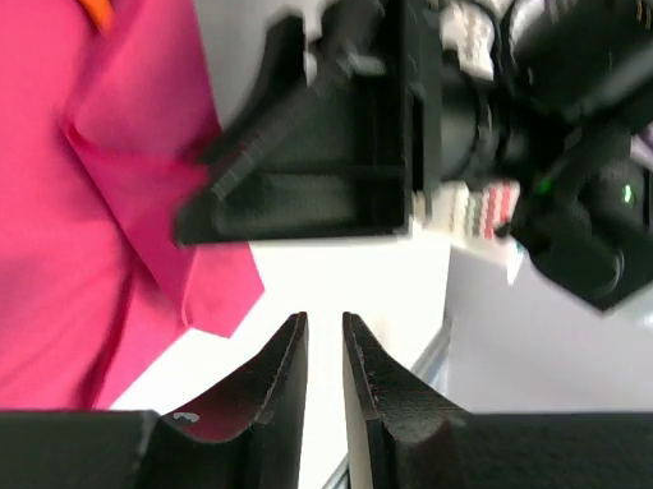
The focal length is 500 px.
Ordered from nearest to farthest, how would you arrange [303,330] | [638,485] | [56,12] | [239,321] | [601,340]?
[638,485]
[303,330]
[56,12]
[239,321]
[601,340]

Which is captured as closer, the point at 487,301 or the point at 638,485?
the point at 638,485

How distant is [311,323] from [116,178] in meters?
0.20

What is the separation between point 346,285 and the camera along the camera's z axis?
395 millimetres

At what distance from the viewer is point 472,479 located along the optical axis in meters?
0.03

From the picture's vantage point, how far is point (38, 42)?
15.5cm

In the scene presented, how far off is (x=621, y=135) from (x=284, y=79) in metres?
0.15

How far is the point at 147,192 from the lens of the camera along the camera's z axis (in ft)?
0.60

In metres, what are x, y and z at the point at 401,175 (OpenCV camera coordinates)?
(0.028, -0.025, 0.185)

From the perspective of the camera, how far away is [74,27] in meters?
0.16

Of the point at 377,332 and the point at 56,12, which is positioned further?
the point at 377,332

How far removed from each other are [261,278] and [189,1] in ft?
0.47

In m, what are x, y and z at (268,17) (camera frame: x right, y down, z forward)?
(-0.029, -0.114, 0.257)

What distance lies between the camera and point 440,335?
30.02 inches

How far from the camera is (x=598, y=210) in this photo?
242 mm

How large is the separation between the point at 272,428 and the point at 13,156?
13.1cm

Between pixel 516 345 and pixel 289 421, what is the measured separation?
2.493 feet

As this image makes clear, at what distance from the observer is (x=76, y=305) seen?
17.7 centimetres

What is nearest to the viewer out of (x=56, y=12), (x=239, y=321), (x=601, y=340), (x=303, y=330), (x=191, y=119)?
(x=303, y=330)

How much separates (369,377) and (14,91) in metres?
0.14

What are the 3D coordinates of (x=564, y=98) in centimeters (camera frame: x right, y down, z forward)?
(10.4, -6.4, 22.1)

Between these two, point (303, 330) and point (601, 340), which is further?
point (601, 340)

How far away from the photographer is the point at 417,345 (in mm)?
637
